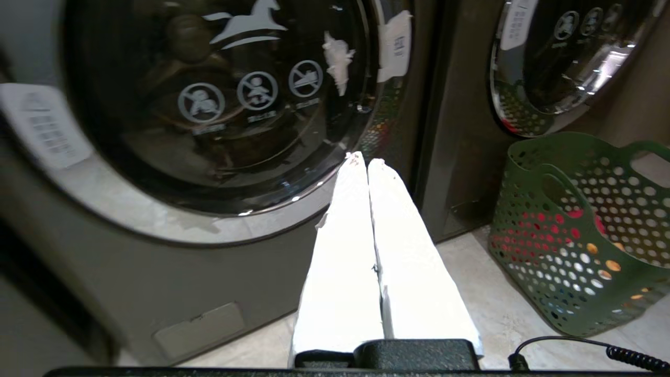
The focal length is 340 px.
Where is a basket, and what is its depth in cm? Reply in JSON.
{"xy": [580, 236], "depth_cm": 64.4}
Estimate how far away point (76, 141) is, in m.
0.396
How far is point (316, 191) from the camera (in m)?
0.601
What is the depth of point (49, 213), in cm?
43.2
